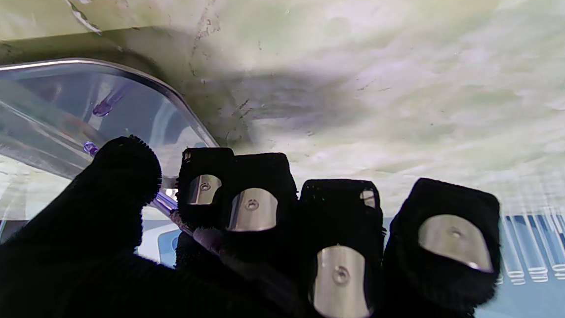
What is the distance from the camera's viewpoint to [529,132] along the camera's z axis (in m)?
0.153

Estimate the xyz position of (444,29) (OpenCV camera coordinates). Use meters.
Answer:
(0.051, -0.041, 0.087)

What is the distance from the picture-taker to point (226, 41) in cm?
9.0

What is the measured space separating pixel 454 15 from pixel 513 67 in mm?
43

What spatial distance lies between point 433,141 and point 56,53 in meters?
0.186

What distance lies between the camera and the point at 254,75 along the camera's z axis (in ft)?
0.349

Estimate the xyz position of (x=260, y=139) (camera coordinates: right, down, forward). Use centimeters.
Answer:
(-1.3, -1.2, 16.0)

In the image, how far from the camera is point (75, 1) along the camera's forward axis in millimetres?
72

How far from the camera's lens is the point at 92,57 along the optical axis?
0.094 metres

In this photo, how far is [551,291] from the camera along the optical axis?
456mm

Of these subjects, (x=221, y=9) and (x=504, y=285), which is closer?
(x=221, y=9)

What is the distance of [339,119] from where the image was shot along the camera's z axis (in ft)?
0.462

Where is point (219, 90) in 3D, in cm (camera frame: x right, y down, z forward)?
(-2.7, -2.9, 11.5)

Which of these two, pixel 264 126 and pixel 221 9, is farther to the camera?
pixel 264 126

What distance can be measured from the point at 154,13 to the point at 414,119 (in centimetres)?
12.4

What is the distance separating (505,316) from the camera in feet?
1.456

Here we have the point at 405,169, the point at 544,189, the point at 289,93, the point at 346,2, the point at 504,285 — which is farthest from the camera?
the point at 504,285

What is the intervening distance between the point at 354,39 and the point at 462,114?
0.079 metres

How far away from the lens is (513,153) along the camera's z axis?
0.179 meters

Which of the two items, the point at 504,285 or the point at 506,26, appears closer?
the point at 506,26

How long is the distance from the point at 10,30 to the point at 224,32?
2.62 inches

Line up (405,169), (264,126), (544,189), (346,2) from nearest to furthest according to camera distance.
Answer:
(346,2) → (264,126) → (405,169) → (544,189)
